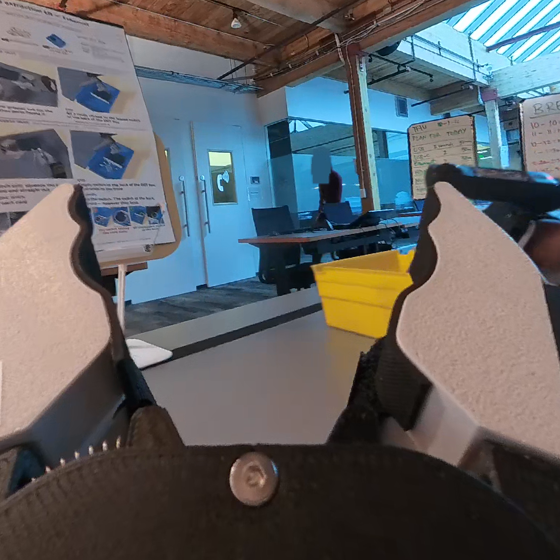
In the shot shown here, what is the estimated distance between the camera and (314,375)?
1.643ft

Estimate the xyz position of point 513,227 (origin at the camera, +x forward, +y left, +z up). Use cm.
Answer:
(39.0, -22.1, 5.6)

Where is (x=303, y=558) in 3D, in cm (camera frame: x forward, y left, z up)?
(5.0, -0.2, -2.9)

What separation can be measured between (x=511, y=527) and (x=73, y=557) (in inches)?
1.92

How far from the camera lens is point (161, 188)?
64.2 centimetres

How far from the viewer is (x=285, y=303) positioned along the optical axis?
90.2 centimetres

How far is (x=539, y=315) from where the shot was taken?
0.081 metres

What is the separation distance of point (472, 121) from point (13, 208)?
5.225 ft

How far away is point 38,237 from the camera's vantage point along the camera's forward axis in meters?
0.092

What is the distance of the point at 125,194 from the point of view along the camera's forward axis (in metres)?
0.595

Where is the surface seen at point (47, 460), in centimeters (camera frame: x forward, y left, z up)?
(6.5, 3.6, -2.6)

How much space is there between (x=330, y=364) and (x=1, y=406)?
0.481m

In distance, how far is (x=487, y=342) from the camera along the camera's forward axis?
3.00 inches

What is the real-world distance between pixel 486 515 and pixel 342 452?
1.7cm

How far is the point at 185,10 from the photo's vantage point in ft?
13.536

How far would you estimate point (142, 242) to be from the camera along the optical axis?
60.1 cm
